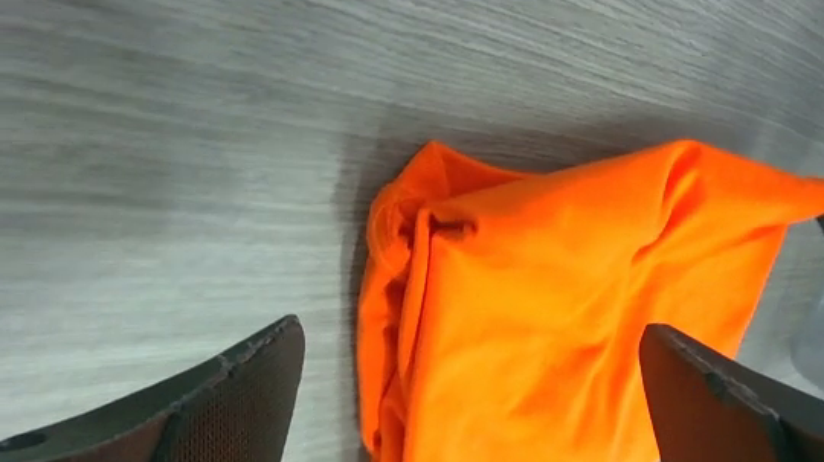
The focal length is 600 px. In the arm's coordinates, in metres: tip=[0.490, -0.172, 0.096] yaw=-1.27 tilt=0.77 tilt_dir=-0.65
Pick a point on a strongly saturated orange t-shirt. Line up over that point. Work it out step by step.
Strongly saturated orange t-shirt: at (513, 285)
Where the gripper would land: (339, 231)
Offset right in the picture ≈ 0.050 m
Offset up in the picture ≈ -0.024 m
Picture right, in the arm's axes = (cos(yaw), sin(yaw)) = (cos(-1.27), sin(-1.27)) = (0.296, -0.955)
Picture up, in the arm's axes = (-sin(yaw), cos(yaw)) = (0.955, 0.296)
Move = offset right · picture right + offset up · picture up = 0.050 · (0.296, -0.955) + (-0.024) · (0.955, 0.296) = (-0.008, -0.055) m
New position = tip + move = (0.490, -0.172) + (-0.008, -0.055) = (0.482, -0.227) m
Length of the move = √((-0.008)² + (-0.055)²) = 0.056 m
Lined up before moving (within 0.02 m)? 0.056 ≥ 0.02, so no
